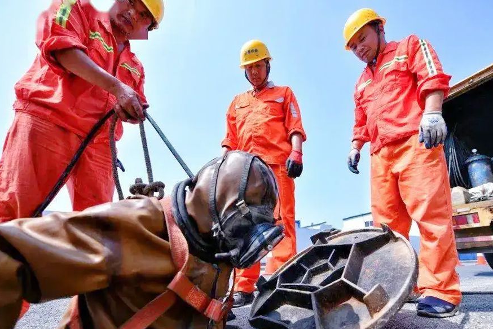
**Question:** quick q: the worker in orange coverall at 407,150 farther from cam than the manhole cover?
**Answer:** yep

**Question:** Give me the range from the camera to the work glove at 432,129. Round it.
**Answer:** about 6 ft

**Question:** Could you estimate how far the work boot at 436,308 is from the camera? Round it.
**Answer:** about 6 ft

**Question:** Depth-wise, which is further back, pixel 403,130 or pixel 289,126?
**Answer:** pixel 289,126

**Question:** How far back from the lens is pixel 427,258? Round it.
**Answer:** about 6 ft

**Question:** How far does the camera sit from pixel 30,288? Round it.
**Answer:** about 3 ft

**Question:** How much distance lies between the work boot at 436,308 and the work glove at 432,129, point to point? Round it.
**Answer:** about 3 ft

